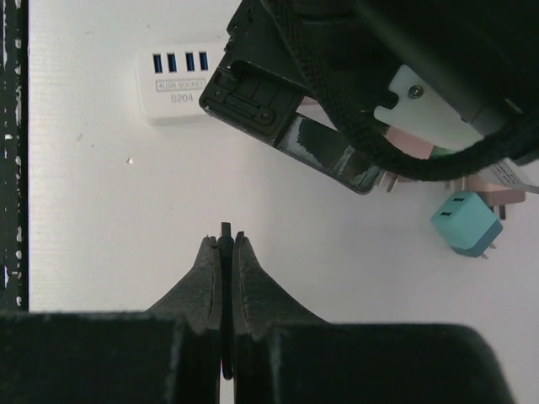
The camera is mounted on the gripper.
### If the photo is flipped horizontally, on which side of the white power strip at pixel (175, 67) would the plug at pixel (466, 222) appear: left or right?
left

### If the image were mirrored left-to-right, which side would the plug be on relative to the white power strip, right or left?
left

